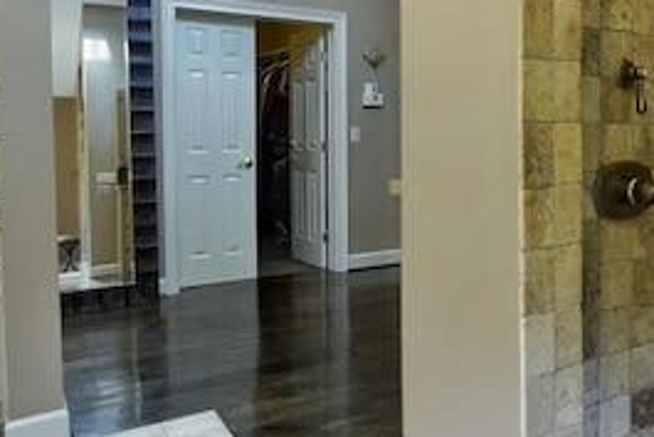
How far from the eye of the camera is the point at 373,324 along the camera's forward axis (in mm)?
3800

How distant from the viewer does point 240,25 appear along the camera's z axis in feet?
15.7

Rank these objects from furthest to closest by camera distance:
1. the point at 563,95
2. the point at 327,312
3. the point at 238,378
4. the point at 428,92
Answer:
the point at 327,312
the point at 238,378
the point at 428,92
the point at 563,95

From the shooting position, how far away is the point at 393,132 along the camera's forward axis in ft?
16.9

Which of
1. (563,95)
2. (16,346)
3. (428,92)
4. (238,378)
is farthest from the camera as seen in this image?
(238,378)

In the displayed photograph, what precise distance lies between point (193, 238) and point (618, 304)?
3819 millimetres

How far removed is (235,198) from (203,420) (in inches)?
93.9

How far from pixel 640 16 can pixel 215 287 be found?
13.0ft

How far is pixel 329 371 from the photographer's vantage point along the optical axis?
317cm

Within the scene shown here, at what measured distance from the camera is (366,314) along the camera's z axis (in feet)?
13.1

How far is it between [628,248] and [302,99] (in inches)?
170

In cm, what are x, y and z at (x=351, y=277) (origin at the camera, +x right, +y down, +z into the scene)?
(26, 42, 496)

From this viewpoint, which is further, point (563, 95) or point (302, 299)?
point (302, 299)

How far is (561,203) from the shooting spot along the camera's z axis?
1017 mm

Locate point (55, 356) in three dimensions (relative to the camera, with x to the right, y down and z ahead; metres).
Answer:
(-0.91, 0.47, 2.64)

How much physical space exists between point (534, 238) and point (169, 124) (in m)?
3.92

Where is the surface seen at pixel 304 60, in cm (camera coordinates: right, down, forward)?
(-13, -134, 529)

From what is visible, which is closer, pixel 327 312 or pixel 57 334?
pixel 57 334

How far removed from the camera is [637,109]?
4.08ft

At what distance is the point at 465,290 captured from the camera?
3.80 feet

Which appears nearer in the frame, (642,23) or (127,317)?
(642,23)

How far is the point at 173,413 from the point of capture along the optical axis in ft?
9.37

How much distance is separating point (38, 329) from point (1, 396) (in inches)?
13.5
